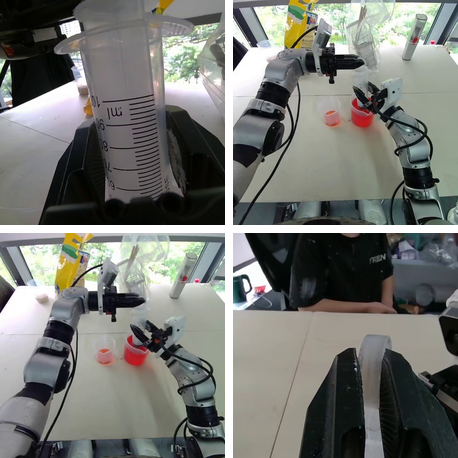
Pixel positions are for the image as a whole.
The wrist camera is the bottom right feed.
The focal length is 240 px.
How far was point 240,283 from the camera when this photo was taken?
1469mm

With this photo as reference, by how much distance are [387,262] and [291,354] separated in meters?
0.633

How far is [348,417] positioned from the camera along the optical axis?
0.202ft

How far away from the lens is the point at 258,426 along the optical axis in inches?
13.23

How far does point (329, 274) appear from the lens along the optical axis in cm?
87.8

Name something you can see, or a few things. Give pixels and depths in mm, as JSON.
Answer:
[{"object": "person", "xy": [345, 259], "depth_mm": 859}]

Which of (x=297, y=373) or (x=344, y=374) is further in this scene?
(x=297, y=373)

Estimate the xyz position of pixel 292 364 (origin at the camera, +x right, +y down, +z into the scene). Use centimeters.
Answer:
(-10.3, 3.6, 46.1)

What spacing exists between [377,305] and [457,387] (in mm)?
723

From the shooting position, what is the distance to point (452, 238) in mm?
1426

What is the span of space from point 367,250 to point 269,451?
776 mm

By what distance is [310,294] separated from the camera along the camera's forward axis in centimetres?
86.7

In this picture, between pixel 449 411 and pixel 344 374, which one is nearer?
pixel 344 374

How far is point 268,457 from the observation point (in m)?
0.297

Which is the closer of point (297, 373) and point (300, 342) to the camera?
point (297, 373)

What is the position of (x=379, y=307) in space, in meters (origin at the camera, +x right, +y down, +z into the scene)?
(0.124, -0.140, 0.859)

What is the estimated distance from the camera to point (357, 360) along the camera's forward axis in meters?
0.088

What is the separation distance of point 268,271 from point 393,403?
1.075m
